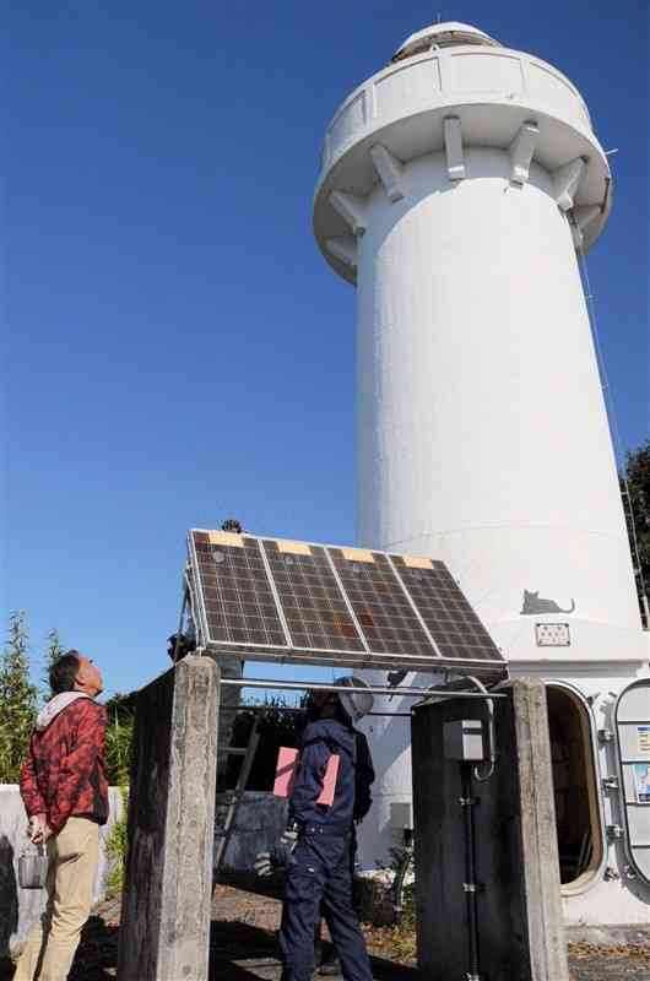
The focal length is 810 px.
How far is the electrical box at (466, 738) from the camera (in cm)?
551.6
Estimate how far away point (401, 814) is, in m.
9.08
